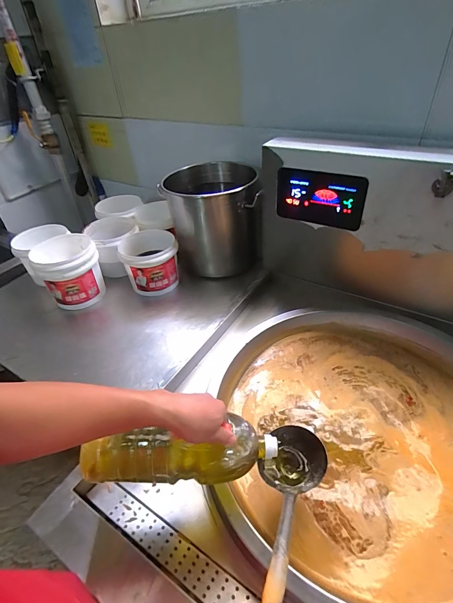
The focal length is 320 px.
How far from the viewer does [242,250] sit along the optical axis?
110.8 cm

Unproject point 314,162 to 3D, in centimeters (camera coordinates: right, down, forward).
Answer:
(22.8, -36.2, 83.9)

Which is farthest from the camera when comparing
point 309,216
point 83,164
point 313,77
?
point 83,164

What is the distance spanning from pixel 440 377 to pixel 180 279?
32.65 inches

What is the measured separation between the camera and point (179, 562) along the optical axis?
21.79 inches

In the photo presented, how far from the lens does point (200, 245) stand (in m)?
1.065

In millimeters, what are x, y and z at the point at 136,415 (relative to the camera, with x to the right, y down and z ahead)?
(-115, 146, 414)

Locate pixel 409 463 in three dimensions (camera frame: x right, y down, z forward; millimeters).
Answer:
(365, 324, 642)

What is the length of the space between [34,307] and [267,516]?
99.1 cm

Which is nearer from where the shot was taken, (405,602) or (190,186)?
(405,602)

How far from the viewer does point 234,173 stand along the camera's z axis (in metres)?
1.149

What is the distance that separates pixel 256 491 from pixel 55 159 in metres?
1.834

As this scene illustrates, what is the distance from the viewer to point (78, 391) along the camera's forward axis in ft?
1.329

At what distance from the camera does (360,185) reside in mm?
806

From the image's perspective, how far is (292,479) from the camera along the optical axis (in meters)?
0.581

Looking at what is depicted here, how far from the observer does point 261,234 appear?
106.8 centimetres

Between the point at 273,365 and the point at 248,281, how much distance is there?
0.345 meters

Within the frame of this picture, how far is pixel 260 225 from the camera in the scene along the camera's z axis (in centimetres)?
104.7

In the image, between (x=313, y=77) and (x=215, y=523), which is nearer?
(x=215, y=523)

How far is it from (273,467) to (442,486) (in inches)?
12.72

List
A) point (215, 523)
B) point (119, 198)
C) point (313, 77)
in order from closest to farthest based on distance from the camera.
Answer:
point (215, 523) < point (313, 77) < point (119, 198)

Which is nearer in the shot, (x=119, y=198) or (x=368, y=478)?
(x=368, y=478)

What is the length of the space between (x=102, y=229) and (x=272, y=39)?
863 mm
